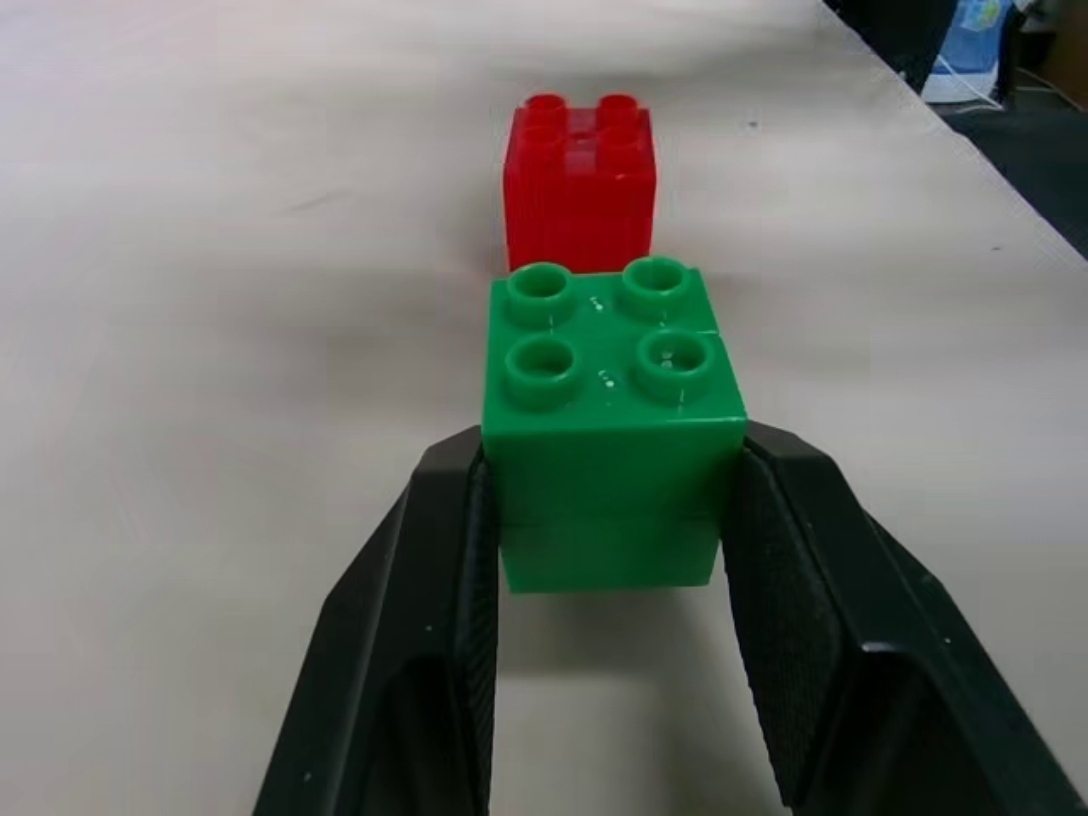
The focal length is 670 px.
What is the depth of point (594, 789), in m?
0.08
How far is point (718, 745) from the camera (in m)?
0.09
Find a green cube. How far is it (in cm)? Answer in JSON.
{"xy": [614, 408], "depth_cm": 8.2}
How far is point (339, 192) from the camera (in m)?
0.19
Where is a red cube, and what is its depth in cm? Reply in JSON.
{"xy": [580, 174], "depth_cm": 12.9}
